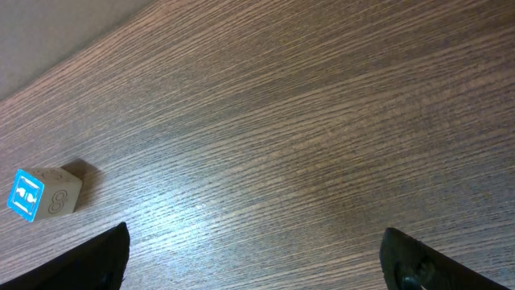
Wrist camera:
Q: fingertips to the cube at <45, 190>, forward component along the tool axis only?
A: 3.0 in
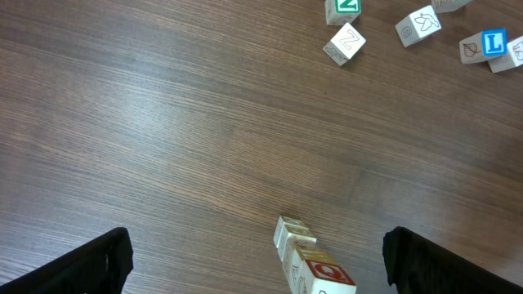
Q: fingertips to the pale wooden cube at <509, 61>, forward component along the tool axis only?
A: 10.2 in
